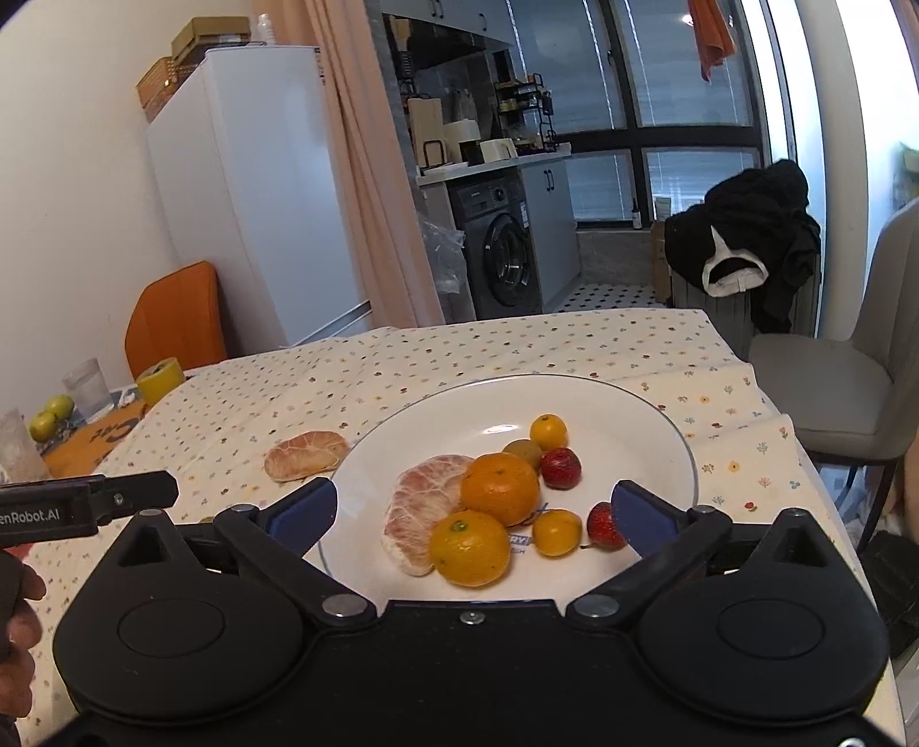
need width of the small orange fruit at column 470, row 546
3.9 cm
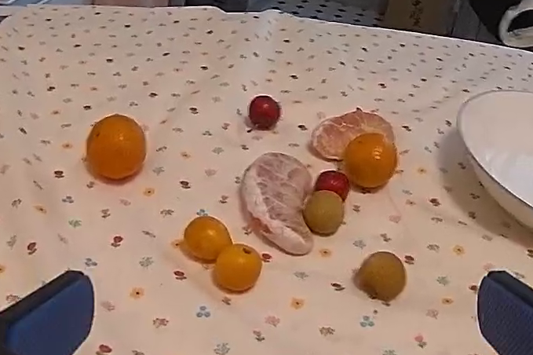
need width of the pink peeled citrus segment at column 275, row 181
3.9 cm
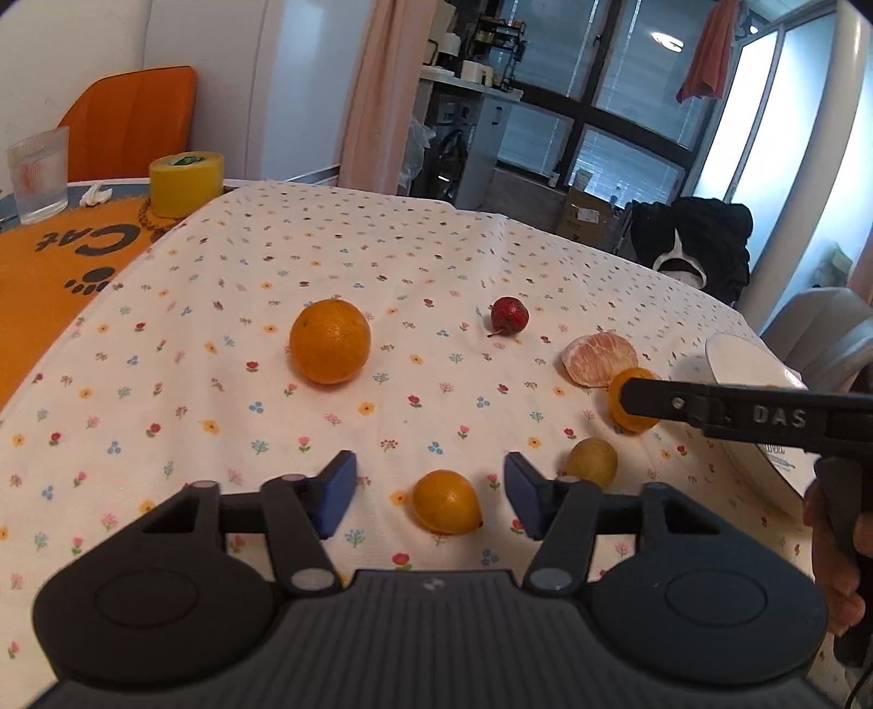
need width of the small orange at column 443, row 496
2.5 cm
